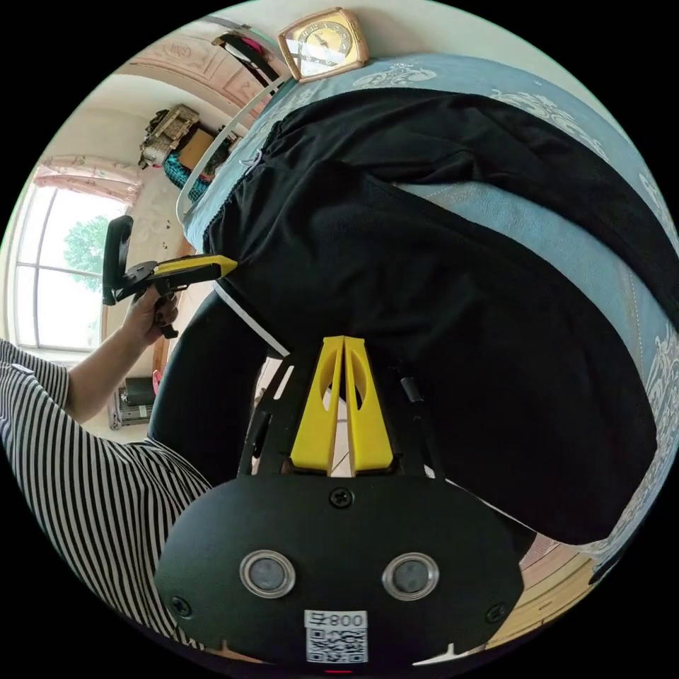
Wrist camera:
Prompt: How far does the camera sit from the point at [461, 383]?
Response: 0.123 m

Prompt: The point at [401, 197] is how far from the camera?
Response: 0.156 m

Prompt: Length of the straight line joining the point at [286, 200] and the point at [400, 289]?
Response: 0.211 m

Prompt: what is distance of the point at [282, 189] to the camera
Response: 0.229 m

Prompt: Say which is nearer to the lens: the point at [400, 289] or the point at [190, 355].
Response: the point at [400, 289]

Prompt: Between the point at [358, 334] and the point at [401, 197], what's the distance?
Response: 0.140 m

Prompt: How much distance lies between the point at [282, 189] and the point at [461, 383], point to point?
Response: 0.324 m

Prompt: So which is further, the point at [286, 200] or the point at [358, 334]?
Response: the point at [286, 200]

